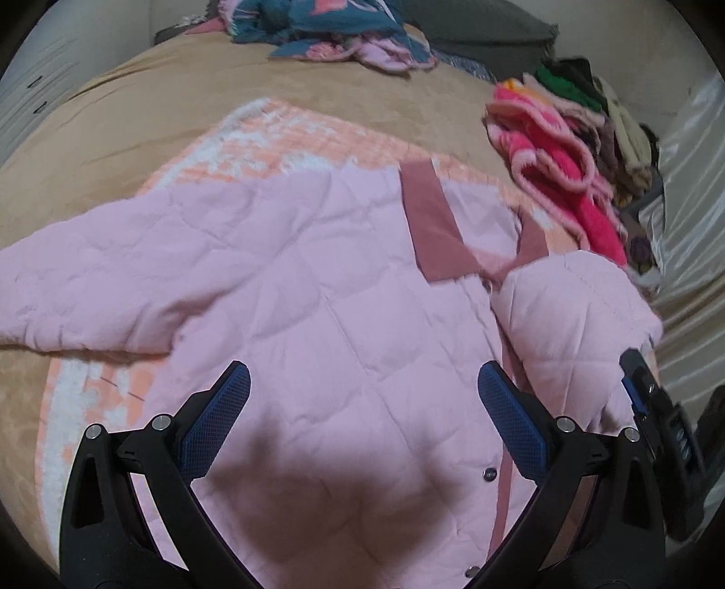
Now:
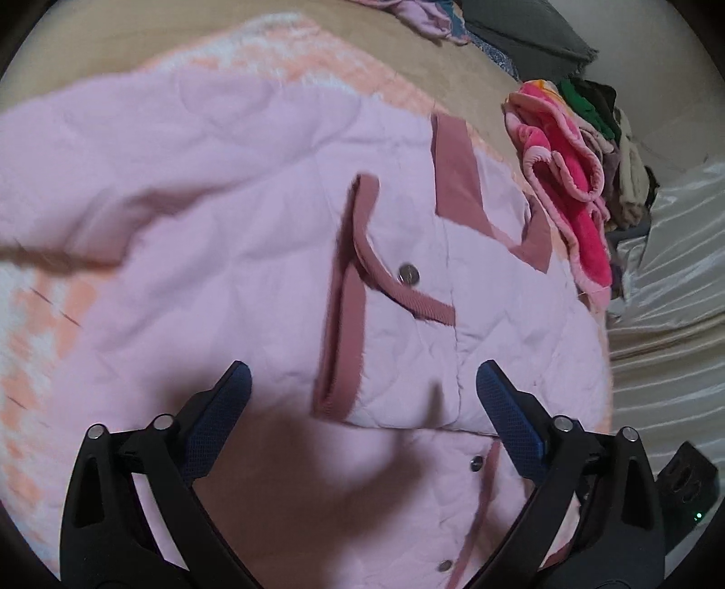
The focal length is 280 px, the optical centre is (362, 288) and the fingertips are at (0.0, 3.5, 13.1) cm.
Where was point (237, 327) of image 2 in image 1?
[257, 388]
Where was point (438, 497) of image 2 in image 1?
[452, 506]
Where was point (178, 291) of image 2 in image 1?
[211, 368]
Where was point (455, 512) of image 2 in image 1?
[471, 520]
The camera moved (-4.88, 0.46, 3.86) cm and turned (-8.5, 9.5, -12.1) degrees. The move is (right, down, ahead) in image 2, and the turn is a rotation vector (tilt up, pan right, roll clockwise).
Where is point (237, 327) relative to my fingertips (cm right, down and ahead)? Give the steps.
In image 1: (257, 388)
Lens distortion: too large to triangulate
Depth by eye ~ 12.8 cm
Right of the camera ~ -6.2 cm
Down from the camera ~ 1.9 cm
Offset = (right, down, depth) - fingertips = (-6.2, 1.9, 12.8) - (0.0, 3.5, 13.1) = (-6.2, -1.6, -0.3) cm
If I closed now, would that point be between the fingertips? no
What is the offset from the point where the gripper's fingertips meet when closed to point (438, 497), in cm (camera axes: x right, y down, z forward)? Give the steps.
In image 1: (452, 506)
Lens distortion: too large to triangulate
Depth by eye ~ 15.2 cm
Right of the camera ~ 5.4 cm
Down from the camera ~ 14.8 cm
Offset = (right, down, depth) - fingertips = (5.4, 14.8, 15.2) - (0.0, 3.5, 13.1) = (5.4, 11.3, 2.1) cm
If I closed now, would that point be between the fingertips? no
